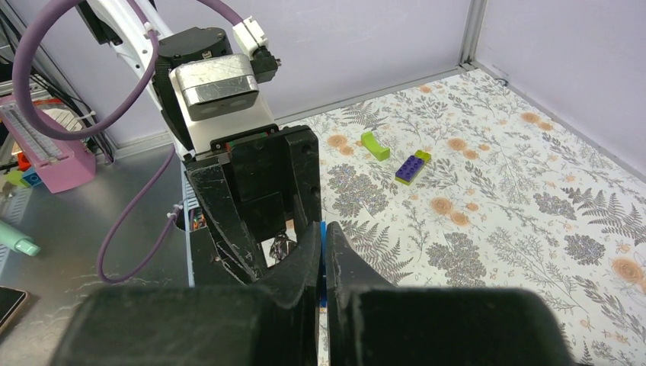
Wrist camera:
Need the camera-distance difference: pixel (443, 117) minus pixel (297, 178).
0.56 m
Now find how far pixel (443, 117) is from pixel (404, 239).
0.37 m
I'm checking: pixel (404, 239) further than 0.4 m from the camera? Write 1 for yes and 0 for no.
1
Need depth of pixel (104, 143) from the camera.
0.78 m
Compare the depth of pixel (439, 148) and pixel (581, 216); which is closer to the camera?
Pixel (581, 216)
What's the camera depth reading for pixel (173, 259)?
0.59 m
how far is pixel (581, 216) from pixel (297, 178) in real life
0.58 m
How far is pixel (439, 148) away from pixel (104, 143)?
0.78 m
